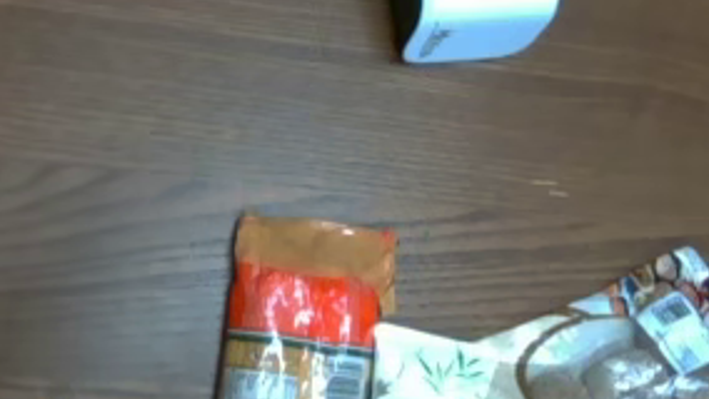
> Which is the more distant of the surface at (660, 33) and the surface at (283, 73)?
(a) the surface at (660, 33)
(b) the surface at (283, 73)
(a)
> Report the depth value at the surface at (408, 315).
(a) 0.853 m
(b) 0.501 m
(b)
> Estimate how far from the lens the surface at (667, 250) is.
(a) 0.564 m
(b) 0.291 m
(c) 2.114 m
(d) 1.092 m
(a)
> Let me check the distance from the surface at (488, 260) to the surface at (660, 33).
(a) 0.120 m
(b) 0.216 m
(b)
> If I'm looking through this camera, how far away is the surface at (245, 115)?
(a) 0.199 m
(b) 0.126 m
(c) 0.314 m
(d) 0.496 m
(d)
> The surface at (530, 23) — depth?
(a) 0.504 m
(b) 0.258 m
(a)
